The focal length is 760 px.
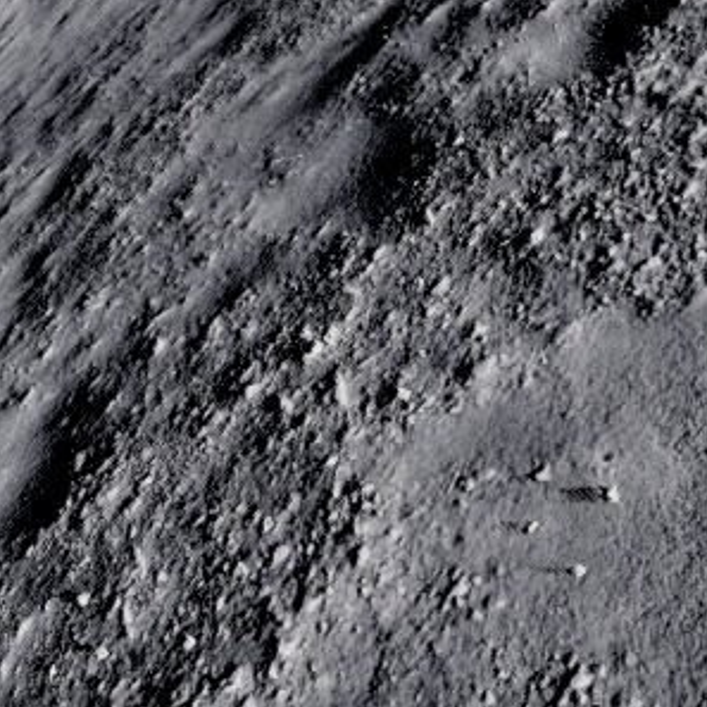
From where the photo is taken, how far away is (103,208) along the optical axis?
18.5 feet

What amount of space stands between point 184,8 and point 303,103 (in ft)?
17.3

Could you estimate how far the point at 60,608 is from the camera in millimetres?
2659

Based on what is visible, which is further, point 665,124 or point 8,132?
point 8,132

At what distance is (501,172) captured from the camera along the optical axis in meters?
3.31

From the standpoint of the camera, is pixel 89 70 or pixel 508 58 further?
pixel 89 70

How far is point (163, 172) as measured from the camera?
5.50 m

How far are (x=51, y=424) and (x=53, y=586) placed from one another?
1.14 m

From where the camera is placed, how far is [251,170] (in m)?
4.68

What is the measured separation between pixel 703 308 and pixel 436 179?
1.48 meters

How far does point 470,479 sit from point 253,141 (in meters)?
3.40

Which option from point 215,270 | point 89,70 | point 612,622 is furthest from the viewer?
point 89,70

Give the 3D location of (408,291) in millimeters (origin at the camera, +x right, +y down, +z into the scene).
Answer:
(187, -228, 3025)

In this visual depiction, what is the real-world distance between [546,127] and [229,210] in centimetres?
182

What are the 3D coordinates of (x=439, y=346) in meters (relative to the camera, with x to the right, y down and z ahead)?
(0.27, -0.02, 2.72)

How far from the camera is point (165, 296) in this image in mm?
4061

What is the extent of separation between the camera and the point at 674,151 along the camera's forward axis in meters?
2.88

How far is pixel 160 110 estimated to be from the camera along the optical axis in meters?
6.66

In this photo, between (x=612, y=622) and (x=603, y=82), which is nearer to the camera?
(x=612, y=622)

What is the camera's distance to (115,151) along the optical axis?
6.53 meters

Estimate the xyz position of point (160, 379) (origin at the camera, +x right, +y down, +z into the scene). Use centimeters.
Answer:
(-91, 13, 347)

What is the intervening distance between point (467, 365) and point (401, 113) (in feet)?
6.74

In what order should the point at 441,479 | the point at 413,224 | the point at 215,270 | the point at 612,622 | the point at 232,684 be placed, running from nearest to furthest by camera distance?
the point at 612,622, the point at 232,684, the point at 441,479, the point at 413,224, the point at 215,270
